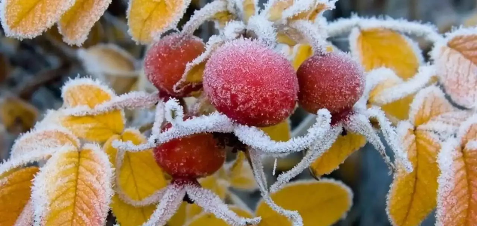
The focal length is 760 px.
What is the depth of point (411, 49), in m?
0.213
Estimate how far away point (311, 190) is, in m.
0.198
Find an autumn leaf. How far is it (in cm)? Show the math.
Pixel: (134, 169)
Opposite edges: (121, 134), (146, 197)
Size in pixels = sqrt((146 - 121)^2 + (197 - 134)^2) = 68 px
Real size ≈ 1.6 cm
Distance from the camera = focal length * real size / size in pixels = 760 * 1.6 / 68 = 17.9 cm
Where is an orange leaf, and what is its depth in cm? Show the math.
Pixel: (381, 48)
Opposite edges: (349, 37), (420, 63)
Size in pixels = sqrt((420 - 349)^2 + (63 - 37)^2) = 76 px
Real size ≈ 2.1 cm
Distance from the camera = focal length * real size / size in pixels = 760 * 2.1 / 76 = 21.0 cm
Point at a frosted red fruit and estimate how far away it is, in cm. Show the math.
Pixel: (250, 83)
Opposite edges: (209, 59), (293, 108)
Size in pixels = sqrt((293 - 209)^2 + (108 - 59)^2) = 97 px
Real size ≈ 1.9 cm
Distance from the camera = focal length * real size / size in pixels = 760 * 1.9 / 97 = 14.9 cm
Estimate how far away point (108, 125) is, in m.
0.179
